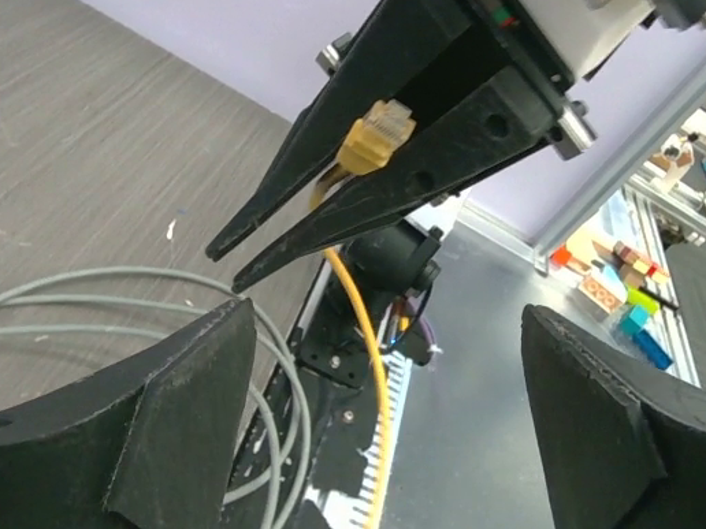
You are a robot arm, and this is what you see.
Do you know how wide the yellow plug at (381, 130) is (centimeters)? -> 1.4 cm
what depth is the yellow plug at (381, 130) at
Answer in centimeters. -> It's about 17.3 cm away.
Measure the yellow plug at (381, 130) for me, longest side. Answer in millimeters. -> Approximately 27 mm.
